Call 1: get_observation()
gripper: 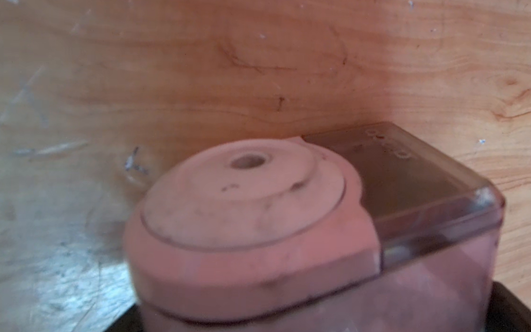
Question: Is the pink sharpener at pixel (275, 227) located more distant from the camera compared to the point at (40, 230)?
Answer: no

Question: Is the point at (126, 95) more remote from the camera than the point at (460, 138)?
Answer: no

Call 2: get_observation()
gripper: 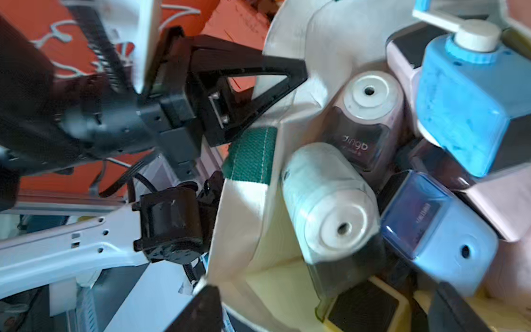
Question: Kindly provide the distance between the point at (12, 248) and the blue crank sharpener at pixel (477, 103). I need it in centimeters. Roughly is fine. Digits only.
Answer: 51

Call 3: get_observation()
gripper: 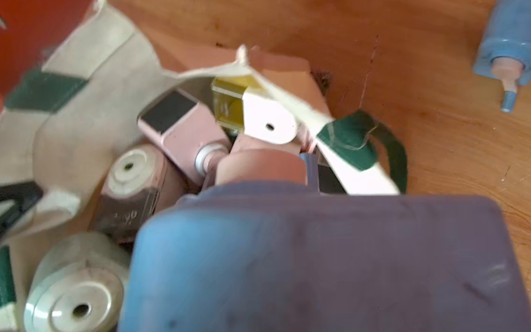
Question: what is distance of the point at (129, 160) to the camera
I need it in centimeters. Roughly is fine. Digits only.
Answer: 34

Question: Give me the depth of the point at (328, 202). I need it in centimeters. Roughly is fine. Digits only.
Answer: 6

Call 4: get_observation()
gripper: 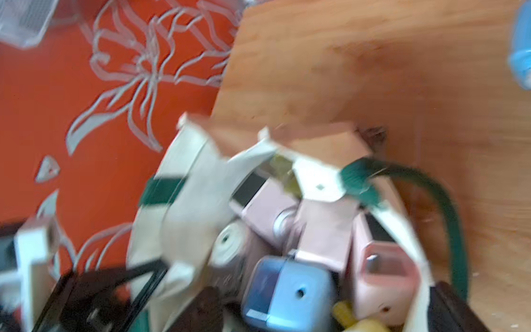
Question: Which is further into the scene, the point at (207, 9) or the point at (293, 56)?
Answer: point at (207, 9)

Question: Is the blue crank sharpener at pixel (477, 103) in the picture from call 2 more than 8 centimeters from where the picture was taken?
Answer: yes

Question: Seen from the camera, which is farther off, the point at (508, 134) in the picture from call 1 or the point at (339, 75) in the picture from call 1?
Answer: point at (508, 134) in the picture from call 1

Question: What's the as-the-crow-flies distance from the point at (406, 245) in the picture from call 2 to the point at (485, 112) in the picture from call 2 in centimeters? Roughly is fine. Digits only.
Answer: 10

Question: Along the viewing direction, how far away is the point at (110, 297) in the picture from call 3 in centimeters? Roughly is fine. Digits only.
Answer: 26

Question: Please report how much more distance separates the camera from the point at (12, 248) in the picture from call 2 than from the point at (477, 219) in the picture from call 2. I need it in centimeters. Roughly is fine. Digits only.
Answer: 24

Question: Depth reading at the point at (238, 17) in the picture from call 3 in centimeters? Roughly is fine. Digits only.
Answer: 48

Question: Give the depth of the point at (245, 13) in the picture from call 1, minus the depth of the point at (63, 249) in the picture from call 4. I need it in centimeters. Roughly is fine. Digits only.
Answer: -66

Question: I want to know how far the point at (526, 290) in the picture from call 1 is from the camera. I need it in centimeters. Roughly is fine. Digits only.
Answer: 18

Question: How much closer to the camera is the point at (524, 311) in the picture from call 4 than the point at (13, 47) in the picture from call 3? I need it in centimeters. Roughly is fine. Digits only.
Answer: 37

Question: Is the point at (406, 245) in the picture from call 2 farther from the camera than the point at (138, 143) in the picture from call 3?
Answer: no

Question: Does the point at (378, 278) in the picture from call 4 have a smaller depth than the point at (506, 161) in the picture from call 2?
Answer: no

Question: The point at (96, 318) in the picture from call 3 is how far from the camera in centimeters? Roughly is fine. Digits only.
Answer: 25

